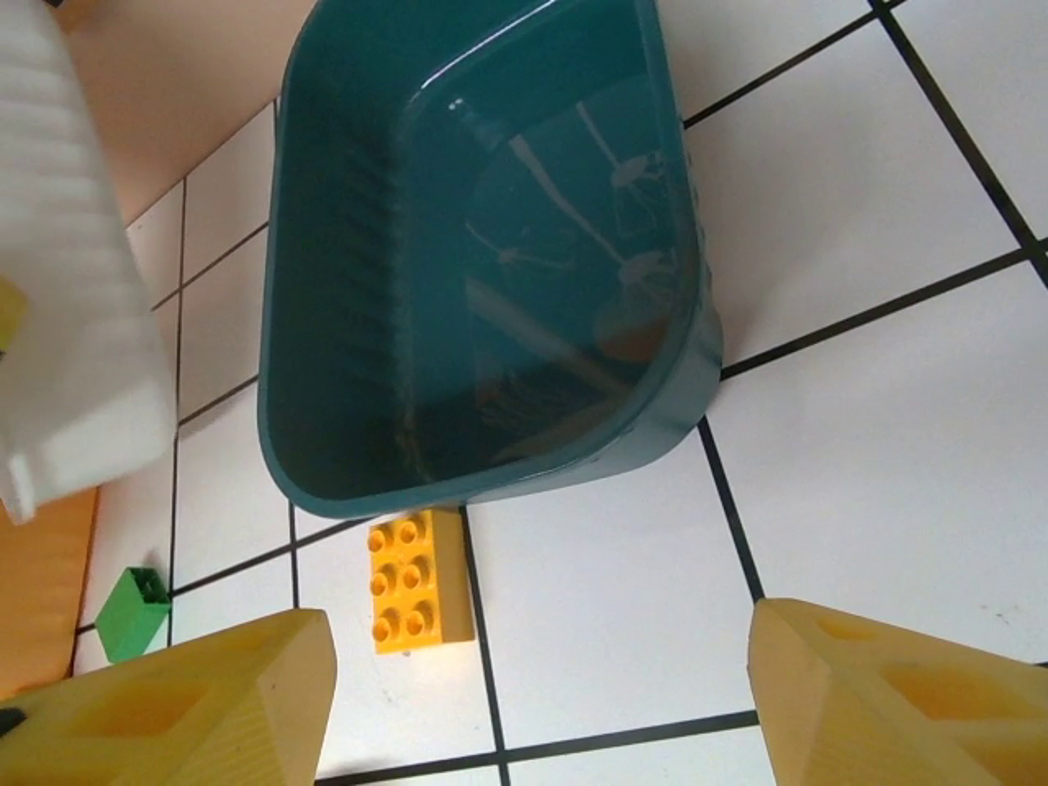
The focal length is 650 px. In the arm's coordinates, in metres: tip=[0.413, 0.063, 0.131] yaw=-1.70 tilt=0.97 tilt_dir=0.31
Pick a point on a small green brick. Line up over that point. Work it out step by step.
Small green brick: pixel (128, 621)
Spot straight below the gripper: (756, 642)
Error right in the picture ≈ -0.315 m
Error up in the picture ≈ 0.018 m
Picture right, in the arm's axes = (cos(yaw), sin(yaw)) = (cos(-1.70), sin(-1.70)) = (-0.129, -0.992)
Picture up, in the arm's axes = (-sin(yaw), cos(yaw)) = (0.992, -0.129)
Move = error right × picture right + error up × picture up = -0.315 × (-0.129, -0.992) + 0.018 × (0.992, -0.129) = (0.058, 0.310) m
New position = tip + move = (0.413, 0.063) + (0.058, 0.310) = (0.471, 0.373) m
Distance to move = √(0.058² + 0.310²) = 0.315 m
Lined up before the move (within 0.02 m)? 0.315 ≥ 0.02, so no
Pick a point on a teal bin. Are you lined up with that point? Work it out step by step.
Teal bin: pixel (493, 326)
Spot straight below the gripper: (756, 642)
Error right in the picture ≈ -0.086 m
Error up in the picture ≈ 0.124 m
Picture right, in the arm's axes = (cos(yaw), sin(yaw)) = (cos(-1.70), sin(-1.70)) = (-0.129, -0.992)
Picture up, in the arm's axes = (-sin(yaw), cos(yaw)) = (0.992, -0.129)
Move = error right × picture right + error up × picture up = -0.086 × (-0.129, -0.992) + 0.124 × (0.992, -0.129) = (0.134, 0.069) m
New position = tip + move = (0.413, 0.063) + (0.134, 0.069) = (0.547, 0.132) m
Distance to move = √(0.134² + 0.069²) = 0.151 m
Lined up (within 0.02 m)? 0.151 ≥ 0.02, so no
